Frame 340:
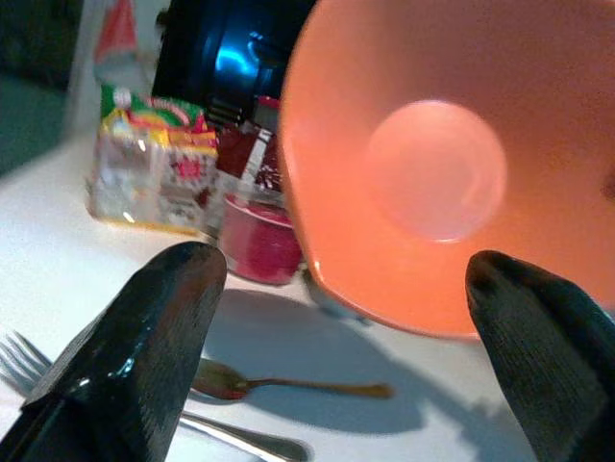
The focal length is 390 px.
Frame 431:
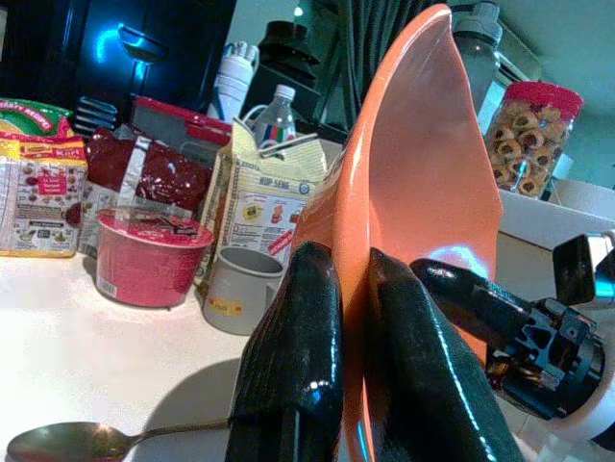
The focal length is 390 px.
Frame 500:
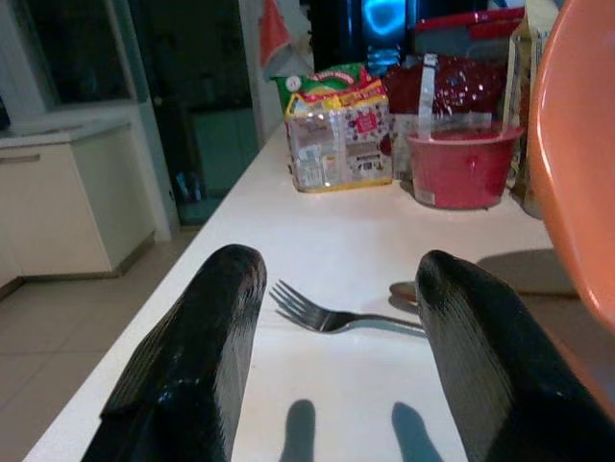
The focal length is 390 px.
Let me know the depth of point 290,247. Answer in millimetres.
roughly 400 mm
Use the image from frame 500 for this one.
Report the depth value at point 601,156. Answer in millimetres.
roughly 162 mm
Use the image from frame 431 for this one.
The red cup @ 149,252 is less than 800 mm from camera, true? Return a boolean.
true
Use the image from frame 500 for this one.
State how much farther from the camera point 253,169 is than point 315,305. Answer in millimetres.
roughly 428 mm
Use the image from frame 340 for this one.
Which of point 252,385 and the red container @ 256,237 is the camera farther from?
the red container @ 256,237
